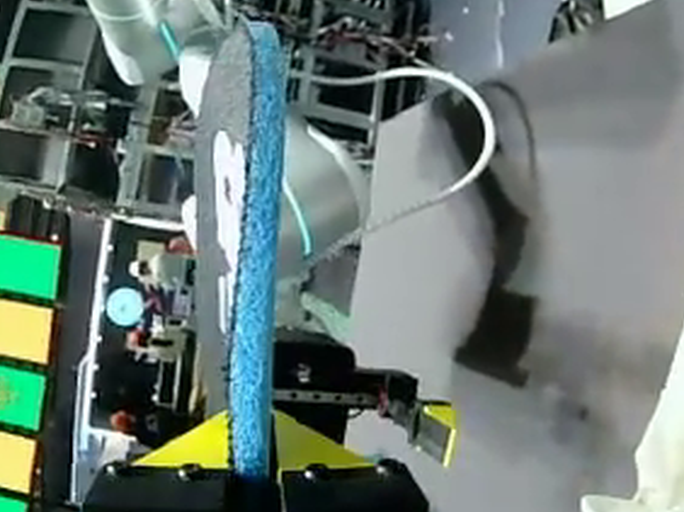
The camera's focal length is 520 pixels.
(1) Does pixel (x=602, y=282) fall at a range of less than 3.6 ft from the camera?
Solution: yep
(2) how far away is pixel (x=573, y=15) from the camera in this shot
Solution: Depth: 4 ft.
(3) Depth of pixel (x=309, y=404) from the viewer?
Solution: I'd estimate 1 ft.
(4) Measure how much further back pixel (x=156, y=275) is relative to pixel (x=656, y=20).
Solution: The gap is 17 ft.
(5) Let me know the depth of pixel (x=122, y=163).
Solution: Somewhere near 7 ft.
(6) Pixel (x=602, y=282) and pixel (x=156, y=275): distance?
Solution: Around 18 ft.
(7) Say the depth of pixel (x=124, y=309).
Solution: 19 ft or so.
